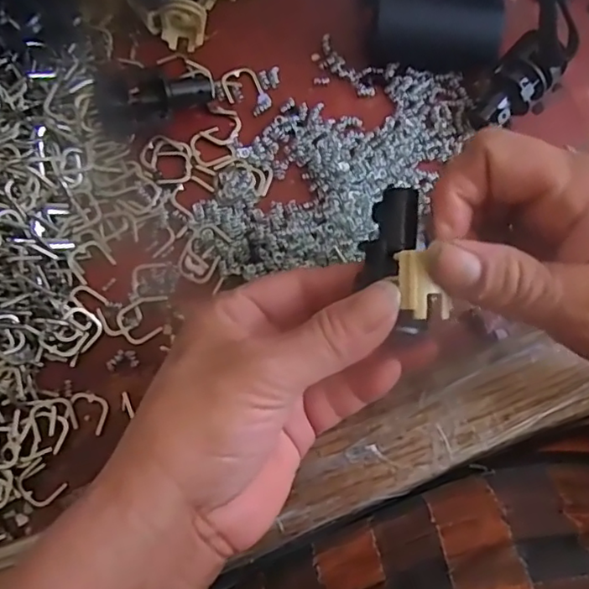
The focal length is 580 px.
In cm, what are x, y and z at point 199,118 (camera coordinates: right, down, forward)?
(-4.8, -8.8, 29.0)

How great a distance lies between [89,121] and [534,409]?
0.809 ft

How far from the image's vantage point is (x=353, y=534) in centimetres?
24.0

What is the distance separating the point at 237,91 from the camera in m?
0.293

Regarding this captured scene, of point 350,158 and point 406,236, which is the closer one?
point 406,236

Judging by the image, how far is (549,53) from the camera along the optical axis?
0.273 metres

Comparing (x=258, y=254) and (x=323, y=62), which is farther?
(x=323, y=62)

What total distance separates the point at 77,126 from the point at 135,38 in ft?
0.187

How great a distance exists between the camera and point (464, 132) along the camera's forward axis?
11.36 inches

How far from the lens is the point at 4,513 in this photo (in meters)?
0.254

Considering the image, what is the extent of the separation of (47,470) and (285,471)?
0.122 meters

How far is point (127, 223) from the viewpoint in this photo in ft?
0.916

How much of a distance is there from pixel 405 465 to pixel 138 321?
13.7cm

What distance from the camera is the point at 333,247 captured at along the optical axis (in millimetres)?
269

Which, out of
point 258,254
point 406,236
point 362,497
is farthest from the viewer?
point 258,254

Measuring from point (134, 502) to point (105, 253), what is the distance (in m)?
0.142

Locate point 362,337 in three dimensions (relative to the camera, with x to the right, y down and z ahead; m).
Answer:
(0.021, 0.013, 0.181)

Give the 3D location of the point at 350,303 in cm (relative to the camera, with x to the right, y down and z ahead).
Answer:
(1.8, 0.3, 18.3)

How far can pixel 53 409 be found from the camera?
0.261 metres

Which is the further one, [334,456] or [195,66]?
[195,66]

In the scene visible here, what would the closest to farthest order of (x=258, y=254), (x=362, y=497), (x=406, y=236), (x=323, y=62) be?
(x=406, y=236), (x=362, y=497), (x=258, y=254), (x=323, y=62)

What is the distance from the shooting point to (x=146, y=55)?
0.297m

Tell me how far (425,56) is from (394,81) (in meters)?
0.020
